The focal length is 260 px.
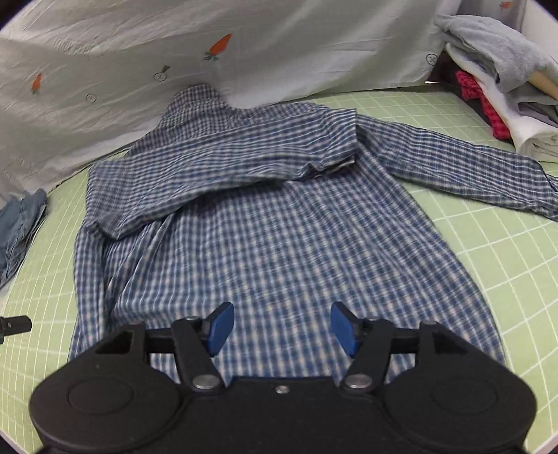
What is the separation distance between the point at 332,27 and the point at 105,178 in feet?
1.649

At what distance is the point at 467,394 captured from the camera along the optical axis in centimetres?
4.2

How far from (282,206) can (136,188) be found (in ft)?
0.780

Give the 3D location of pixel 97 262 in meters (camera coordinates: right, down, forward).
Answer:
(-0.238, 0.026, 0.266)

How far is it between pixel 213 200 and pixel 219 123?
22.6cm

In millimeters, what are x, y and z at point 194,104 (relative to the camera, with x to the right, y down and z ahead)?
(-186, -283, 459)

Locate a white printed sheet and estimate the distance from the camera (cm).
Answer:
[140, 63], 37.0 cm

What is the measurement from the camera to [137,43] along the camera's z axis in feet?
1.066

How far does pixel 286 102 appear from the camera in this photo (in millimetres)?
483

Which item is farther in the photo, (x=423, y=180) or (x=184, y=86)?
(x=184, y=86)

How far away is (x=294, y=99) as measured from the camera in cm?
48.3

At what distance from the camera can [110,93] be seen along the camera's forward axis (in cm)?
41.5

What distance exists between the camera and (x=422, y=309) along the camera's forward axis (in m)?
0.197

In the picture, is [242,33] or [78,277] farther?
[242,33]

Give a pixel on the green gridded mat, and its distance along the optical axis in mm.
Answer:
(495,244), 216 mm

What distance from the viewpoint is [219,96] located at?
1.580 feet

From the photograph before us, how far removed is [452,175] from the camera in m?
0.277

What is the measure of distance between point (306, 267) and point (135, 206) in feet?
0.799

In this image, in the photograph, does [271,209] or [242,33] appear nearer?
[271,209]

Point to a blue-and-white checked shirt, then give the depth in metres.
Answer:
(279,224), 0.279 metres
